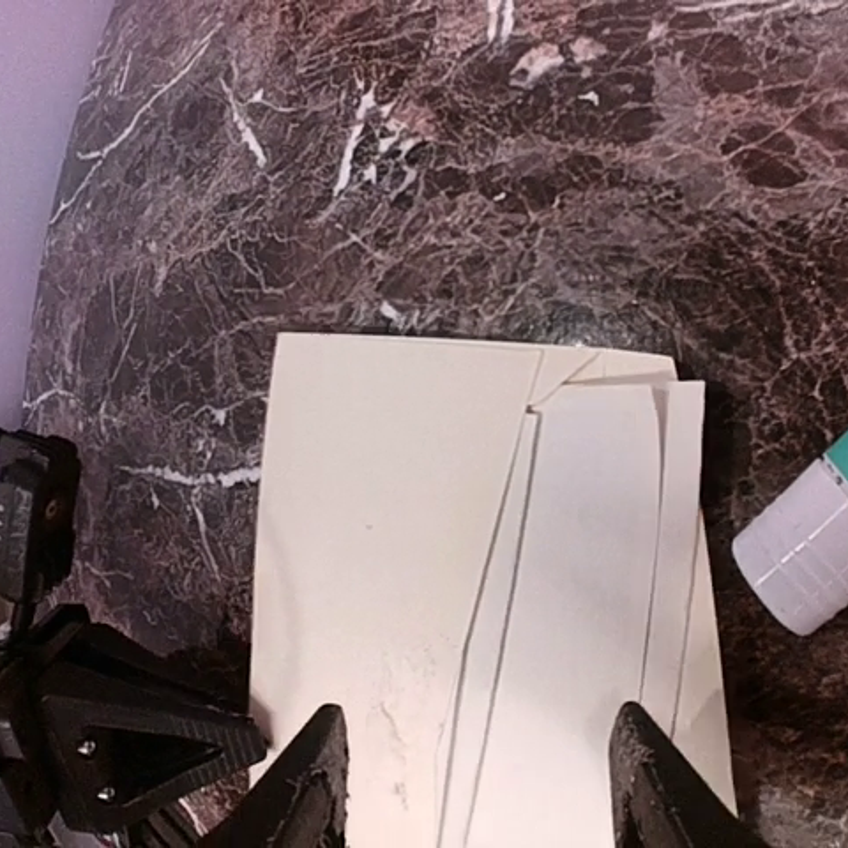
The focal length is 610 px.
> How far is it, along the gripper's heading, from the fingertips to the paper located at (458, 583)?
about 0.055 m
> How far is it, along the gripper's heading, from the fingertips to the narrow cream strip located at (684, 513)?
about 0.038 m
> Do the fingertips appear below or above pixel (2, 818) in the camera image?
above
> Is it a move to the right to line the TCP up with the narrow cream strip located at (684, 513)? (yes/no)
yes
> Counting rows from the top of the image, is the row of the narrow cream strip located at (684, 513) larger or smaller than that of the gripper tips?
smaller
